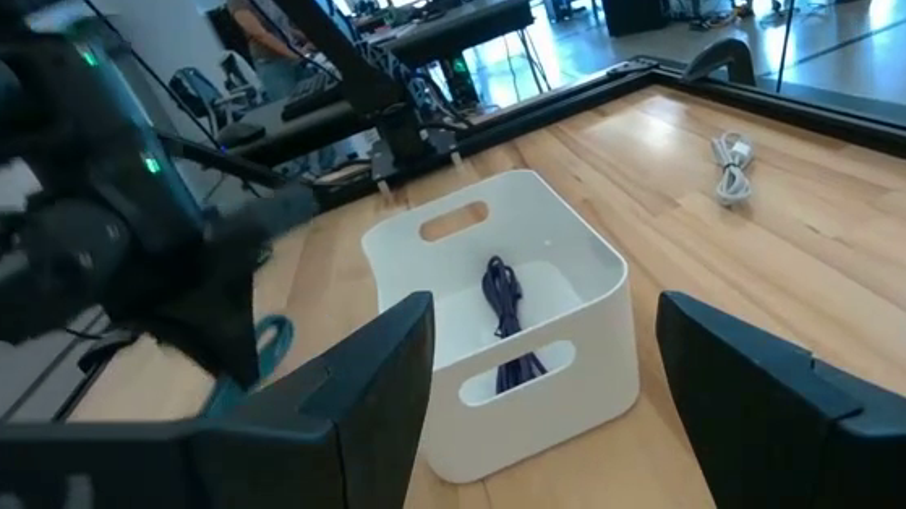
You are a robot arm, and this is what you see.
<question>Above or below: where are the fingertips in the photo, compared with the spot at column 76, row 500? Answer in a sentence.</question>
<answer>In the photo, the fingertips are above the spot at column 76, row 500.</answer>
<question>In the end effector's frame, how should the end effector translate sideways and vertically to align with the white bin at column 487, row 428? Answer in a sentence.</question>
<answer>The gripper should go 1.9 centimeters left and 13.6 centimeters down.</answer>
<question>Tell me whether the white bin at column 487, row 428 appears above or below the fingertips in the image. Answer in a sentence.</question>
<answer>The white bin at column 487, row 428 appears below the fingertips in the image.</answer>
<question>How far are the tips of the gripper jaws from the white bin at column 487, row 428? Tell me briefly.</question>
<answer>Close to 17.9 centimeters.</answer>
